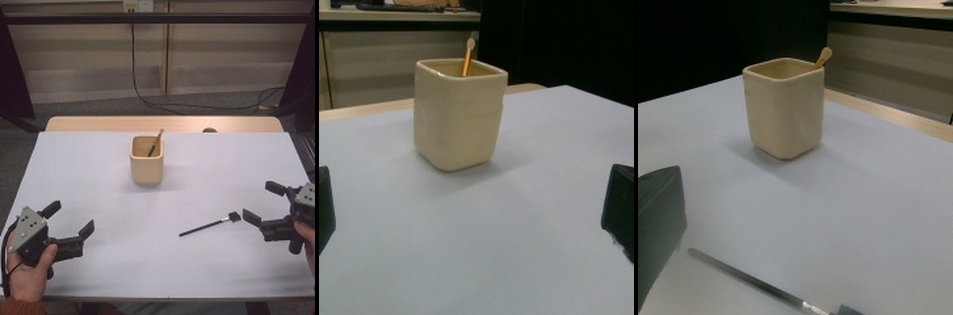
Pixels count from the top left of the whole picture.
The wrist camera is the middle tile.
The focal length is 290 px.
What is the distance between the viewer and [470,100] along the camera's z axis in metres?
0.282

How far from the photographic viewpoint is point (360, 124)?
15.86 inches

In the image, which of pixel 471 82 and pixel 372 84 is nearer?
pixel 471 82

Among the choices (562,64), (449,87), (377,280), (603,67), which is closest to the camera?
(377,280)

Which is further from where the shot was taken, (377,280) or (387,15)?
(387,15)

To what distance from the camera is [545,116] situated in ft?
1.714

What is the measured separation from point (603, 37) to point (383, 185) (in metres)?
1.131

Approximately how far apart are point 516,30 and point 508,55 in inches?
4.88

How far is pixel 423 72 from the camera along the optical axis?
28.9 centimetres

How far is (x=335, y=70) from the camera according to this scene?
1327 mm

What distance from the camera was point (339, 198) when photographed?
0.260m

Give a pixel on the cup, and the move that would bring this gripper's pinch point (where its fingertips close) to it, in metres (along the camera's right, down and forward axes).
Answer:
[460,114], offset (-0.013, -0.049, 0.169)

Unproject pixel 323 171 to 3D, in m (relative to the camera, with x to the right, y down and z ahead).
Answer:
(-0.044, 0.004, 0.077)

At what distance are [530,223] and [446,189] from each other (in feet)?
0.293

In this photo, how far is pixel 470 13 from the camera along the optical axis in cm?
161.5

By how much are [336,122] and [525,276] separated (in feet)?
1.091

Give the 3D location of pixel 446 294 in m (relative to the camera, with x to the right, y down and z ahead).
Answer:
(-0.020, 0.094, 0.193)

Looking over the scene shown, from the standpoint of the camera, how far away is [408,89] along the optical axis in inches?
65.22
